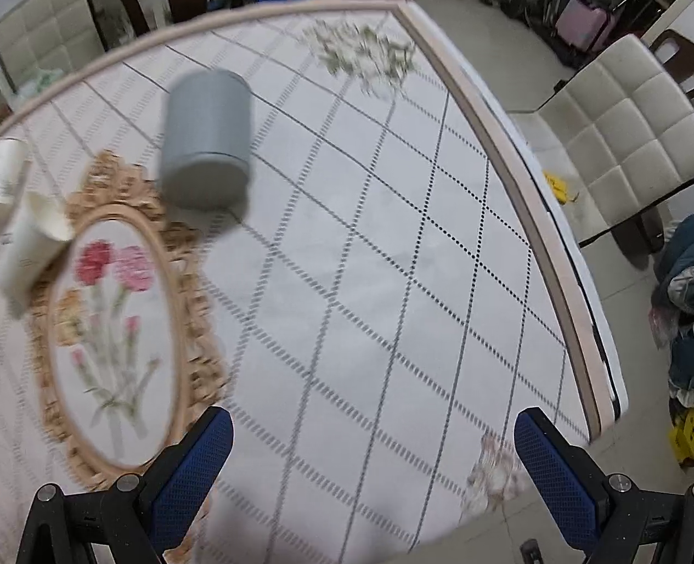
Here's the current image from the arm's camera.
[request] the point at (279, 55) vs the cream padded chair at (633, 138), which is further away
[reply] cream padded chair at (633, 138)
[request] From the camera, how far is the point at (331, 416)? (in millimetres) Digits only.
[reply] 232
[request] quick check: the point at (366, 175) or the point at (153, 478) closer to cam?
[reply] point at (153, 478)
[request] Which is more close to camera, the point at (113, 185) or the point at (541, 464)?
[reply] point at (541, 464)
